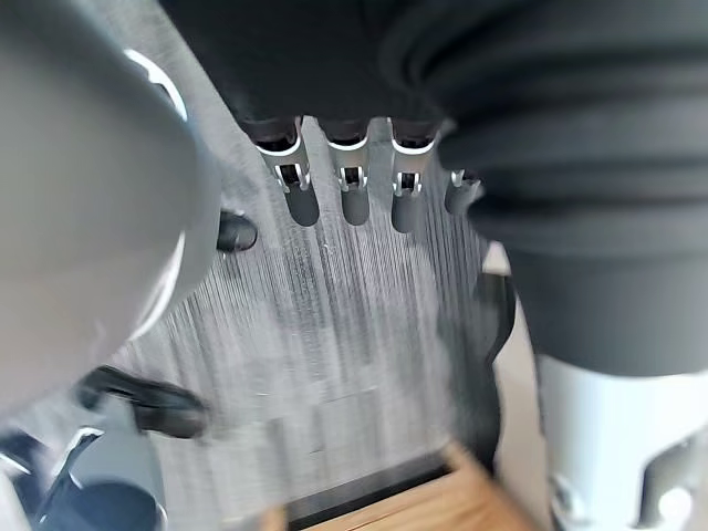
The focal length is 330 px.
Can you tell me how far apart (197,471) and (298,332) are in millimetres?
324

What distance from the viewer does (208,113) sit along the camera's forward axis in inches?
20.73

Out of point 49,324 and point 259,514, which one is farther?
point 259,514

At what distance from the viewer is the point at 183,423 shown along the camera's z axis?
1.953 ft

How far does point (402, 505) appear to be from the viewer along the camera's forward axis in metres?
0.67

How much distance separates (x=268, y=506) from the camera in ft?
2.23

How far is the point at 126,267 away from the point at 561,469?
156 mm

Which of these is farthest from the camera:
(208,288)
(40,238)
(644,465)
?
(208,288)

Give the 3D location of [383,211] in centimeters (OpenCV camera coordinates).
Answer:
(3.8, -12.2, 64.3)

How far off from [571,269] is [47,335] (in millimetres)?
155

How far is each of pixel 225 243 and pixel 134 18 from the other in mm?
345

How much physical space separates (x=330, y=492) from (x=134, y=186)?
75.4cm

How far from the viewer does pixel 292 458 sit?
2.205 ft

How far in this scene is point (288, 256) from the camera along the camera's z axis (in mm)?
605

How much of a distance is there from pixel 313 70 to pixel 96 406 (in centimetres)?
69.0

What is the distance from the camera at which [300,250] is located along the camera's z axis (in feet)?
2.01

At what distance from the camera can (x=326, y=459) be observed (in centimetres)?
68.8

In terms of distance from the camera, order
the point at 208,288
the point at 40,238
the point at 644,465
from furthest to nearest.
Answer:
the point at 208,288 > the point at 40,238 > the point at 644,465

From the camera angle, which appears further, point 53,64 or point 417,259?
point 417,259

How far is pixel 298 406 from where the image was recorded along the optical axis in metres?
0.66

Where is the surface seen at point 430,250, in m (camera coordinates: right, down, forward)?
(0.137, -0.051, 0.678)

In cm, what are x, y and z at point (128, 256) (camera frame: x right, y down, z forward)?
(-9.4, -0.8, 13.4)

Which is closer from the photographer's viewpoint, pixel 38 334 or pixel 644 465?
pixel 644 465
